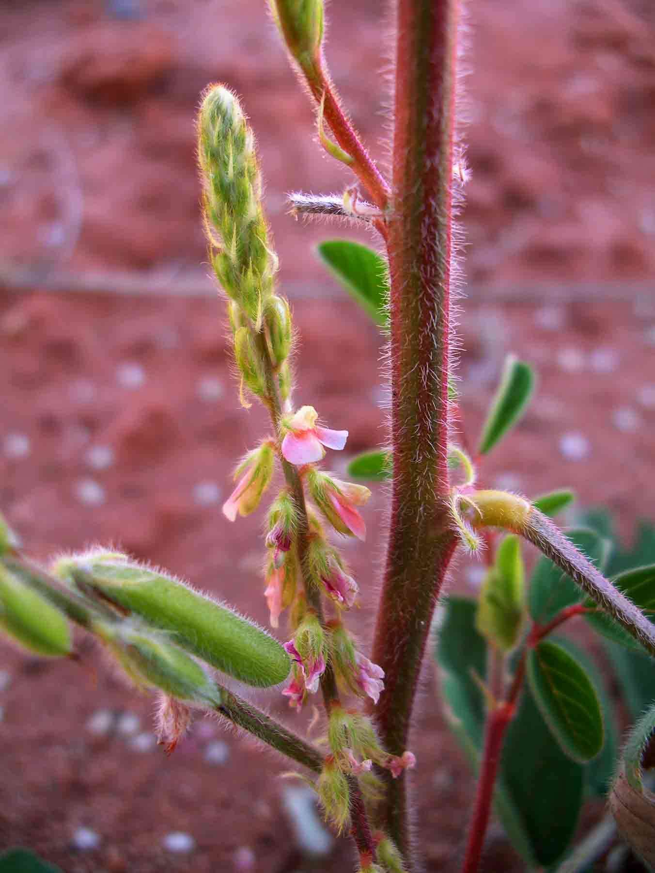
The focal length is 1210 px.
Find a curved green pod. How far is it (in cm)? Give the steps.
Location: (188, 618)
Edge pixels: (63, 558), (288, 674)
Size in pixels = √((288 - 63)² + (674 - 558)²) = 253 px
Real size ≈ 1.9 cm
Distance from the camera = focal length · real size / size in pixels = 1210 · 1.9 / 253 = 9.1 cm
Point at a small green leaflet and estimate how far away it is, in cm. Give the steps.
Location: (566, 700)
Edge pixels: (540, 642), (592, 758)
Size in pixels = √((592 - 540)² + (758 - 642)²) = 127 px
Real size ≈ 1.2 cm
Distance from the camera = focal length · real size / size in pixels = 1210 · 1.2 / 127 = 11.4 cm
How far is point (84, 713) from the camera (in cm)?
18.0
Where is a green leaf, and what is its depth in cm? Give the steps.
Location: (522, 746)
Edge pixels: (443, 602), (563, 851)
Size in pixels = √((563 - 443)² + (851 - 602)²) = 276 px
Real size ≈ 3.2 cm
Distance from the camera = focal length · real size / size in pixels = 1210 · 3.2 / 276 = 14.0 cm
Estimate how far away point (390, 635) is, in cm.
10.3
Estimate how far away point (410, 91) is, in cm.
8.5
